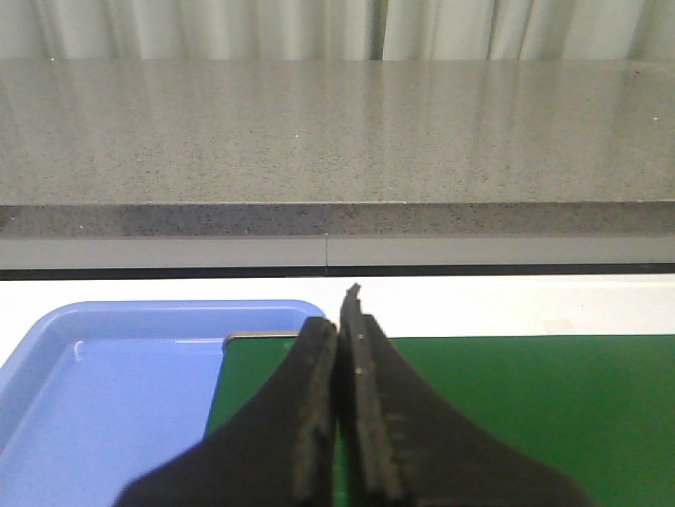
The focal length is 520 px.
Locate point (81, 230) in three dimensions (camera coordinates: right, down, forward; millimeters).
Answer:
(-267, 1, 542)

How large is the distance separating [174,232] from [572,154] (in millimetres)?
485

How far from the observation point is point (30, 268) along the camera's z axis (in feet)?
1.878

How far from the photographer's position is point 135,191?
1.799ft

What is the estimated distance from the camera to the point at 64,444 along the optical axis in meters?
0.391

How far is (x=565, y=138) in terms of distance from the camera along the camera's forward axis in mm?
697

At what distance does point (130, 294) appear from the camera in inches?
21.60

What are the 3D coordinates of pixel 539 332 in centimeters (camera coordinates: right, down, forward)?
(19.6, 10.0, 50.8)

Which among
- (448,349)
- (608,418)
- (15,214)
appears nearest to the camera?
(608,418)

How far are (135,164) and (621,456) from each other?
550 millimetres

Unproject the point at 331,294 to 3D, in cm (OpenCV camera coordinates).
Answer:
(-0.7, 6.9, 55.4)

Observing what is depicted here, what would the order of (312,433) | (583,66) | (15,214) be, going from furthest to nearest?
(583,66) → (15,214) → (312,433)

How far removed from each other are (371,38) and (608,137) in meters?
0.561

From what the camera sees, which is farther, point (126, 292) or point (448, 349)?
point (126, 292)

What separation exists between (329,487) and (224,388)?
0.991 feet

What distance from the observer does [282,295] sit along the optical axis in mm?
551

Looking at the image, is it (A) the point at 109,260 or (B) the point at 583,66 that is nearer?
(A) the point at 109,260

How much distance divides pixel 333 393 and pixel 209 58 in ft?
3.675

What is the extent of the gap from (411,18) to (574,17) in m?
0.345

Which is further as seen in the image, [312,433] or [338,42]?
[338,42]

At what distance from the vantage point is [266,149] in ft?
2.165

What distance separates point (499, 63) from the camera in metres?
1.072

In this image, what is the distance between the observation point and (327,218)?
1.775 feet
